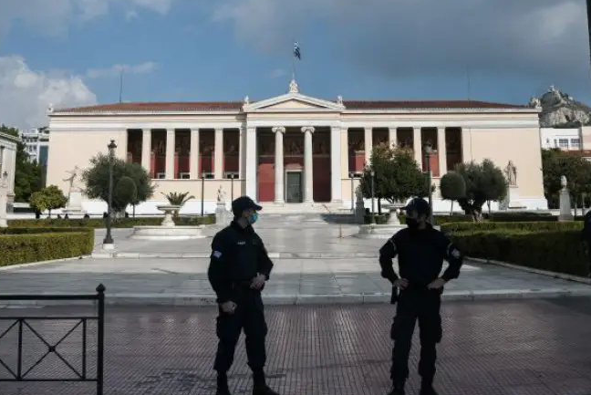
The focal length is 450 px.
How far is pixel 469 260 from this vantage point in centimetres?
1719

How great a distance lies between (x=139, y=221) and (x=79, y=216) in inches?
690

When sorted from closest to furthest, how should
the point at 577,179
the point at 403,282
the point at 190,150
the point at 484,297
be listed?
1. the point at 403,282
2. the point at 484,297
3. the point at 577,179
4. the point at 190,150

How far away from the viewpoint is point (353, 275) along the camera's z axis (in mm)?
12781

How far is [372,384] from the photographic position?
4.38 meters

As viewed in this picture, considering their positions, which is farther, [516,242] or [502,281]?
[516,242]

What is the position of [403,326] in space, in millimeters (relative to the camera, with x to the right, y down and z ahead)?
(903, 1074, 3745)

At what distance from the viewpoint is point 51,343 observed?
19.9ft

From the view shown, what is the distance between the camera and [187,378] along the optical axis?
15.2 feet

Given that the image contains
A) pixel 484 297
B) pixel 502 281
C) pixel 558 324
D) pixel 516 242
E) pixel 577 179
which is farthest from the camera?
pixel 577 179

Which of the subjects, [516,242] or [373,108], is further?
[373,108]

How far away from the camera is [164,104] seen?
2660 inches

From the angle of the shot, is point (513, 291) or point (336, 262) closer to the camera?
point (513, 291)

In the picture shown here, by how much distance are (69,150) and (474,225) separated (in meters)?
53.6

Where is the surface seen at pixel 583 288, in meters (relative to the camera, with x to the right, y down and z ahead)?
(6.34, 2.01, 9.87)

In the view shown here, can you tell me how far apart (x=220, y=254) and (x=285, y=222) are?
4018 cm

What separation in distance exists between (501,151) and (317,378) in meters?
61.5

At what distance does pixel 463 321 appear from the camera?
7.37 metres

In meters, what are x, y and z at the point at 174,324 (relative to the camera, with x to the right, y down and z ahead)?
(-2.00, 2.10, 7.46)

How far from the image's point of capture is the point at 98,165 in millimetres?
43290

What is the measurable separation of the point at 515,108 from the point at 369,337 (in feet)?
203

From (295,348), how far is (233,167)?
5692 centimetres

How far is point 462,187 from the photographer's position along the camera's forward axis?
111 ft
